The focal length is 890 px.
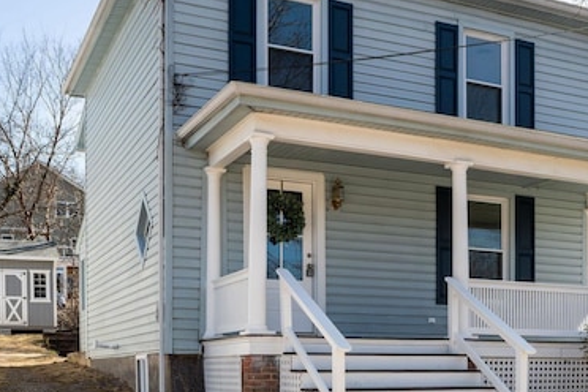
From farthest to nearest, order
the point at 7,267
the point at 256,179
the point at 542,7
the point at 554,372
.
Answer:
the point at 7,267 > the point at 542,7 > the point at 554,372 > the point at 256,179

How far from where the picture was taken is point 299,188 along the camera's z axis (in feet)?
37.2

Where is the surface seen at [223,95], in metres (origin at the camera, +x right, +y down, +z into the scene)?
(-0.70, -1.01, 8.98)

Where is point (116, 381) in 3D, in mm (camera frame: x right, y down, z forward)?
(-2549, 2665, 12956)

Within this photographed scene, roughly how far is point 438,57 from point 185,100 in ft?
12.4

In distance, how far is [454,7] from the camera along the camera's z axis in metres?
12.6

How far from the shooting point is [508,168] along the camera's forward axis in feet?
35.2

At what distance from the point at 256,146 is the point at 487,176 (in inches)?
175

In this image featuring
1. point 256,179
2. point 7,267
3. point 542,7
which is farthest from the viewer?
point 7,267

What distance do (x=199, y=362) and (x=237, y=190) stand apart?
2105 mm

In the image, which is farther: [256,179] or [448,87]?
[448,87]

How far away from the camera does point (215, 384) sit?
9.94 m

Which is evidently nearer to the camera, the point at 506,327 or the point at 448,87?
the point at 506,327

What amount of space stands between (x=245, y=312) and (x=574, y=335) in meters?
4.29

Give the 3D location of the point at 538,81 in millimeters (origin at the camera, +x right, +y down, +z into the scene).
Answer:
(3628, -1703, 13126)

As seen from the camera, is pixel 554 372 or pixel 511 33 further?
pixel 511 33

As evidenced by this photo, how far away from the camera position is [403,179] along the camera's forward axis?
39.1 feet

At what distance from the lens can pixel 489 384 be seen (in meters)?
9.43

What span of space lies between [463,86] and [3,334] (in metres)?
16.8

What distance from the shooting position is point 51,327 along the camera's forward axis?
25287 millimetres

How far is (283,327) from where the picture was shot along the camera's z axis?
9.02 metres

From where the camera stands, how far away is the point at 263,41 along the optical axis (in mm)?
11241

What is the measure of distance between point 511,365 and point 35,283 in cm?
1789
